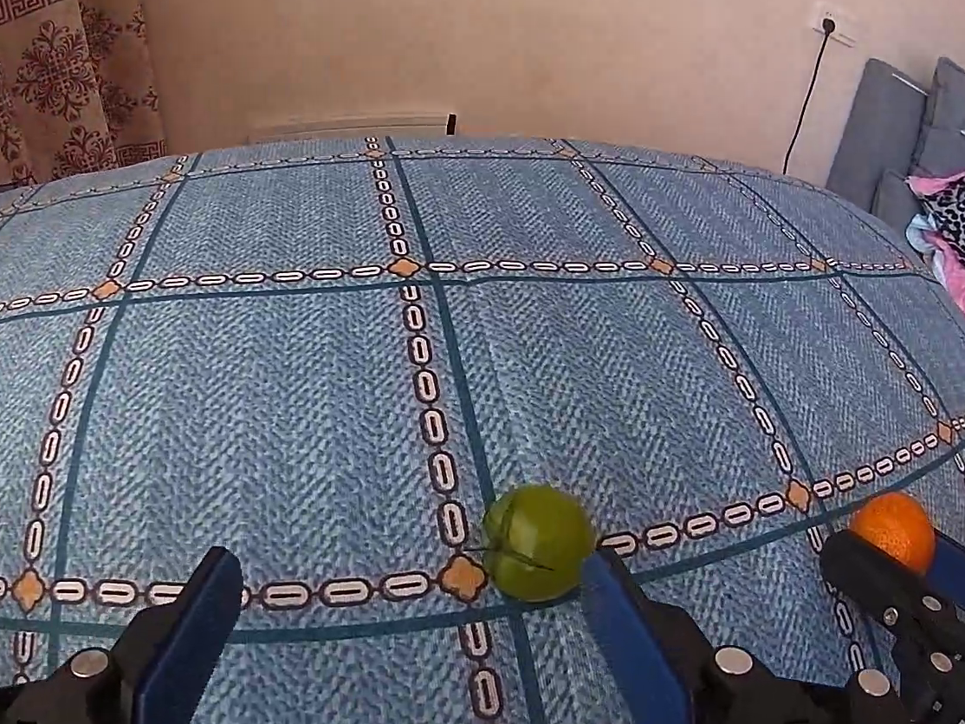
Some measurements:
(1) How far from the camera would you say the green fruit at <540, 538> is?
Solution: The depth is 12.2 cm.
